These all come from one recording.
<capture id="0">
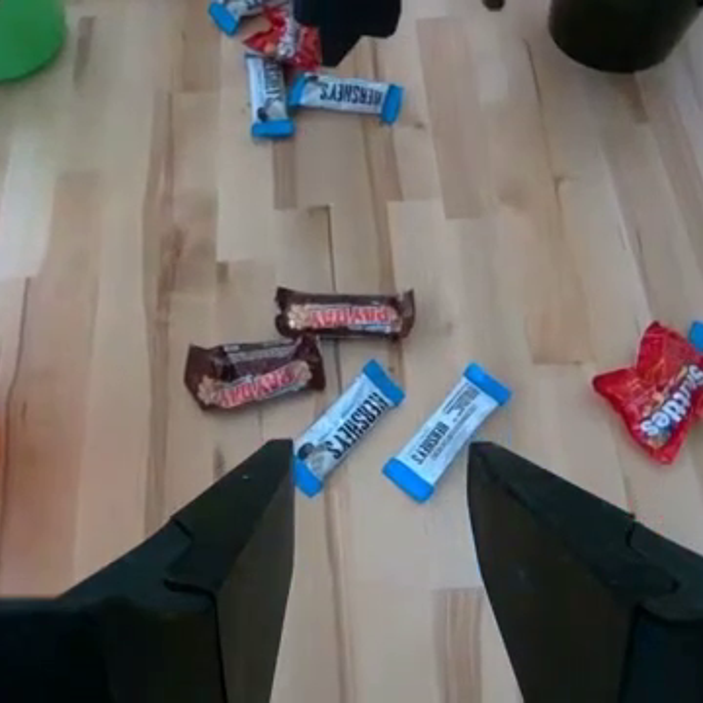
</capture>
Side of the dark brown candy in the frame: left.
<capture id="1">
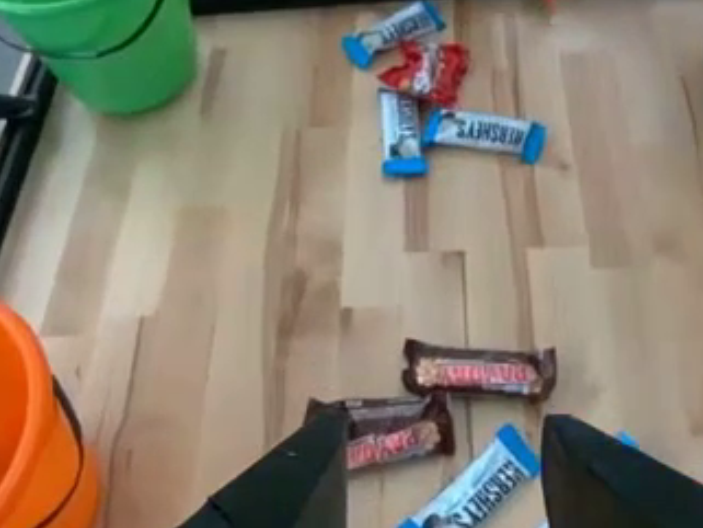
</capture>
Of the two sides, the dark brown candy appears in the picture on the right.
